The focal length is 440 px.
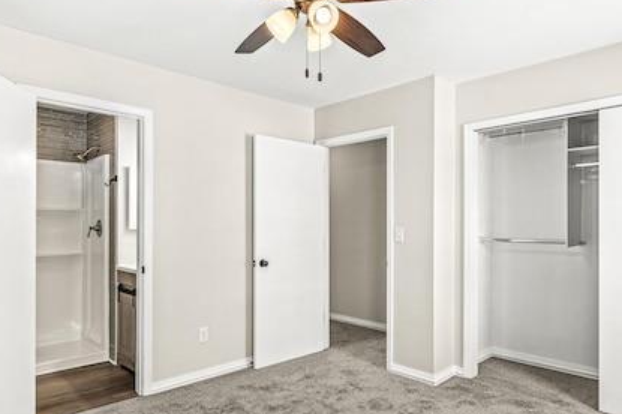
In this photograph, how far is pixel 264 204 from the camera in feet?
13.0

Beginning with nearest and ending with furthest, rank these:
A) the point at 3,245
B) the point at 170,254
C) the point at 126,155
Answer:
1. the point at 3,245
2. the point at 170,254
3. the point at 126,155

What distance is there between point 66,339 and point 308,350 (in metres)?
2.58

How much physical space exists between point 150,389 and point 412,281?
7.37 ft

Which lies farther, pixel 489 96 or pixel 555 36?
pixel 489 96

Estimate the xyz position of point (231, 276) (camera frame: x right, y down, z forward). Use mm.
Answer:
(-701, 624, 3850)

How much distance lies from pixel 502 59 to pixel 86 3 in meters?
2.74

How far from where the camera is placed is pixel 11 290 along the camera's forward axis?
8.21 feet

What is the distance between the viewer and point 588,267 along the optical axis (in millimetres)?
3729

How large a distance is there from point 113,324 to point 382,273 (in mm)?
3047

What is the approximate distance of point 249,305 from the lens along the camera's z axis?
13.0ft

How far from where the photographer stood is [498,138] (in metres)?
4.23

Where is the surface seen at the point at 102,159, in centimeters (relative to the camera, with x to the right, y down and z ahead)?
(-208, -46, 441)

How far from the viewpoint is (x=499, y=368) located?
387 centimetres

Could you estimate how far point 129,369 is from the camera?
385 centimetres

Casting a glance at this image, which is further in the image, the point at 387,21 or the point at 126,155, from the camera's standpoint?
the point at 126,155

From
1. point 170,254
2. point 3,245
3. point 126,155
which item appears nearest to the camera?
point 3,245

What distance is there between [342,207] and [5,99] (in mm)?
4054

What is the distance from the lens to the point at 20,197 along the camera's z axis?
2.61 meters

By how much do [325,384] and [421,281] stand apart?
3.77 feet

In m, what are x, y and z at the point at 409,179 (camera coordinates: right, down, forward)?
(0.85, -0.23, 3.73)

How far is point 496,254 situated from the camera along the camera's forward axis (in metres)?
4.26
